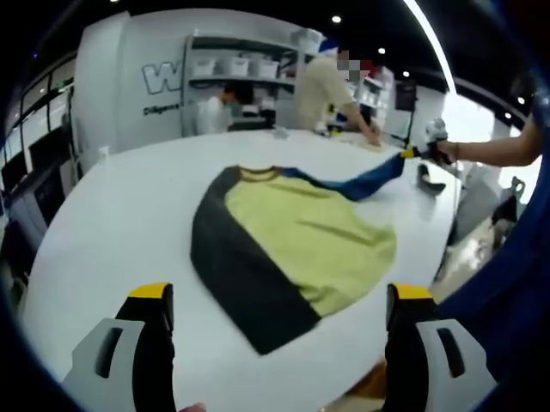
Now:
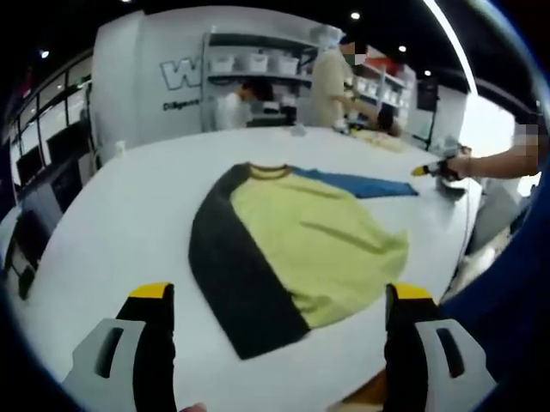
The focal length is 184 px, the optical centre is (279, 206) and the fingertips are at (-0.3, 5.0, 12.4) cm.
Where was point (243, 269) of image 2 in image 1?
[247, 267]
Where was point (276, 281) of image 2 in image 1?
[282, 275]
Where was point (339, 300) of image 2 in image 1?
[342, 289]
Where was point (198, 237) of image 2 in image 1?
[198, 237]
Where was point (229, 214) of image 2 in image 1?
[225, 215]
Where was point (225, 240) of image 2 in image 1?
[226, 239]
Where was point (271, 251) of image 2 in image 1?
[271, 248]
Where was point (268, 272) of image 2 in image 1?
[273, 268]
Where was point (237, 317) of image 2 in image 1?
[250, 313]
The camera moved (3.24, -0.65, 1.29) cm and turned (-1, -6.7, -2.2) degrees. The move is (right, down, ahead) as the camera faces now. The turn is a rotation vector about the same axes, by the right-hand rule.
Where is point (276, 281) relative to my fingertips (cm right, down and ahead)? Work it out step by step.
Same point in image 1: (282, 275)
Lens distortion: small
With the camera's turn undone = (282, 275) rotated by (1, 6.7, 2.2) degrees = (301, 272)
Disparity in x = 301 - 276 = 25 px
Pixels from centre = 301 - 279 = 22 px
Depth = (focal length * move right - pixels from centre * move ahead) / disparity = (184 * 3.24 - 22 * 1.29) / 25 = (596.16 - 28.38) / 25 = 567.78 / 25 = 22.7 cm
Right of the camera ≈ -0.4 cm
Down from the camera ≈ 9.7 cm
From the fingertips = (right, down, depth) - fingertips = (-0.4, 9.7, 22.7) - (-0.3, 5.0, 12.4) = (-0.1, 4.7, 10.3) cm
Between the fingers? no
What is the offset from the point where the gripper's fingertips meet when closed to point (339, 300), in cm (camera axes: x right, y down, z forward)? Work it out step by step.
Same point in image 1: (342, 289)
Lens distortion: noticeable, but triangulation still works here
With the camera's turn undone = (342, 289) rotated by (1, 6.7, 2.2) degrees = (363, 292)
Disparity in x = 363 - 339 = 24 px
Pixels from centre = 363 - 279 = 84 px
Depth = (focal length * move right - pixels from centre * move ahead) / disparity = (184 * 3.24 - 84 * 1.29) / 24 = (596.16 - 108.36) / 24 = 487.8 / 24 = 20.3 cm
Right of the camera ≈ 7.6 cm
Down from the camera ≈ 12.0 cm
From the fingertips = (right, down, depth) - fingertips = (7.6, 12.0, 20.3) - (-0.3, 5.0, 12.4) = (7.9, 7.0, 7.9) cm
Between the fingers? no
